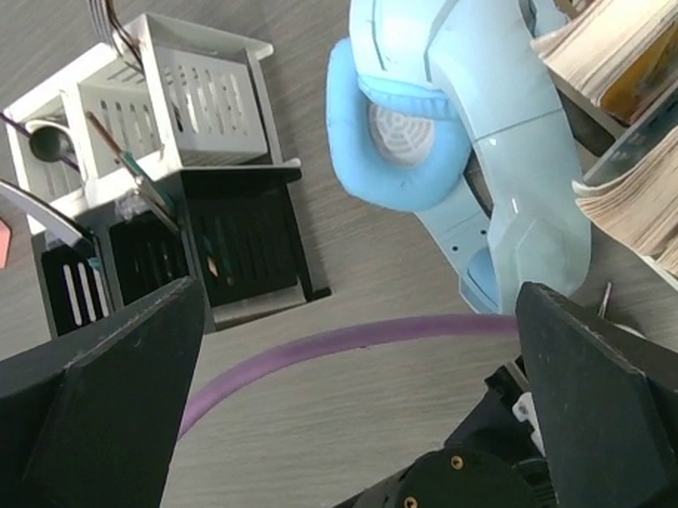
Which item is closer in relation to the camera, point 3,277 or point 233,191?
point 233,191

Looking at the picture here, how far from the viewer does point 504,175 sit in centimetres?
23.0

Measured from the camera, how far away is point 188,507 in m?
0.617

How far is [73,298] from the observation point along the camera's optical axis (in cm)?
49.2

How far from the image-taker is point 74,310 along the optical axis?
19.36 inches

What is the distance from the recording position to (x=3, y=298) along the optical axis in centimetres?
77.6

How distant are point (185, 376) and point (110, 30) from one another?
294 millimetres

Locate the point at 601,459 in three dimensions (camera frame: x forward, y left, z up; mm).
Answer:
(96, -44, -34)

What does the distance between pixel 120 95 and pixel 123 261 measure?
0.130m

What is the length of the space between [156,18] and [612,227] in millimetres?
334

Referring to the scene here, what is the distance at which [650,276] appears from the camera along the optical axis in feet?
1.144

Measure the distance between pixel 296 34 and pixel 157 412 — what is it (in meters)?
0.408

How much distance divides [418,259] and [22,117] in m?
0.336

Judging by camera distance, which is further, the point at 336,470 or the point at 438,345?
the point at 336,470

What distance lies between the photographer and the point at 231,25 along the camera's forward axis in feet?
1.662

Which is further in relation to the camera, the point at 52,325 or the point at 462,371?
the point at 52,325

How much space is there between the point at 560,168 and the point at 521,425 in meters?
0.125

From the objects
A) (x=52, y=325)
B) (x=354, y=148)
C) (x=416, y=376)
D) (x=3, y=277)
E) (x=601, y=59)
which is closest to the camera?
(x=601, y=59)

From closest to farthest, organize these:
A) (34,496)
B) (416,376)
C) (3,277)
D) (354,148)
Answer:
(34,496) → (354,148) → (416,376) → (3,277)

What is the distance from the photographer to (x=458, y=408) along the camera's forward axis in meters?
0.432

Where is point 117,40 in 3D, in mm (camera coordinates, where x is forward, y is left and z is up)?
(370, 142, 137)

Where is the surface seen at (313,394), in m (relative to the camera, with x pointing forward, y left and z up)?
(0.508, 0.022, -0.120)

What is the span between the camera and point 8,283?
0.765 meters
